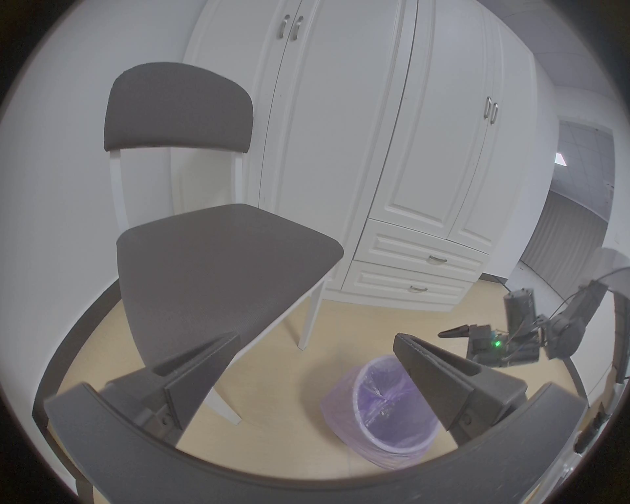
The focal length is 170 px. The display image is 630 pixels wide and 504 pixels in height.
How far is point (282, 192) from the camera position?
569 mm

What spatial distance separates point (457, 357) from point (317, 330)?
68.3 cm

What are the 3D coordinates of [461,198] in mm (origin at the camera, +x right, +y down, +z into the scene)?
(603, -225, 543)

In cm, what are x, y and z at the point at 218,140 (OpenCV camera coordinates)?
(-24.8, -29.2, 35.7)

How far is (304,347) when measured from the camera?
0.567m

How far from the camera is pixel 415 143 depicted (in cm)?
46.4

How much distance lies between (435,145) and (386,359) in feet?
2.286

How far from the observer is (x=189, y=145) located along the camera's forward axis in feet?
1.023

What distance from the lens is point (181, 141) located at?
286 mm

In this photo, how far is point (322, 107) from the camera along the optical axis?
42.6cm

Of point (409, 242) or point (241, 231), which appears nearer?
point (241, 231)

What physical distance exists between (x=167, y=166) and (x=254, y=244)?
2.745 feet

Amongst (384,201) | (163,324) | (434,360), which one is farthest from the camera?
(384,201)

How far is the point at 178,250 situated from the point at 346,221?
527 millimetres

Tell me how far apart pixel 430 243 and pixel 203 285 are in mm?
787

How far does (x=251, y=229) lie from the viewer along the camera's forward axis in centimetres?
34.4

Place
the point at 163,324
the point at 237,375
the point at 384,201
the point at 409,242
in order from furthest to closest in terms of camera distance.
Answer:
the point at 409,242 → the point at 384,201 → the point at 237,375 → the point at 163,324

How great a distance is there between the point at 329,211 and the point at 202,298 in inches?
20.10

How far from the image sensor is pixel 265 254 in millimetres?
275

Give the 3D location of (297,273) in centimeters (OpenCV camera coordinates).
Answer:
(-2.6, 3.0, 25.2)

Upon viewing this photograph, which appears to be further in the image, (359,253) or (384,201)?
(359,253)

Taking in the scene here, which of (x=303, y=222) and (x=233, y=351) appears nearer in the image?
(x=233, y=351)

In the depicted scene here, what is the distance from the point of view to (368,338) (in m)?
0.671
